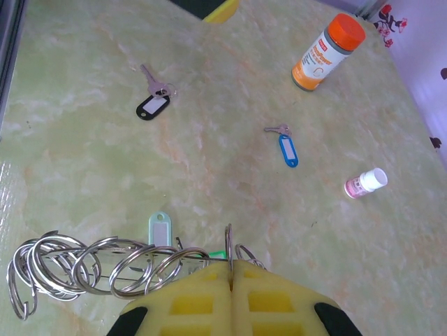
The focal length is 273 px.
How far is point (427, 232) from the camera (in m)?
0.43
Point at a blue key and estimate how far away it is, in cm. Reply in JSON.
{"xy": [286, 148], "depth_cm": 37.3}
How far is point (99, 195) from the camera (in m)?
0.26
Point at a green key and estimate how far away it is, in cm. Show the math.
Position in the image: (159, 228)
Opposite edges: (148, 228), (171, 228)
Span in pixels = 171 − 148 = 23 px
Real span ≈ 2.2 cm
Depth = focal length × real span ÷ span in pixels = 273 × 2.2 ÷ 23 = 26.1 cm
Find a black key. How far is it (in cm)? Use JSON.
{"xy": [154, 105], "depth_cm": 31.9}
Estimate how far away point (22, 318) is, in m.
0.20
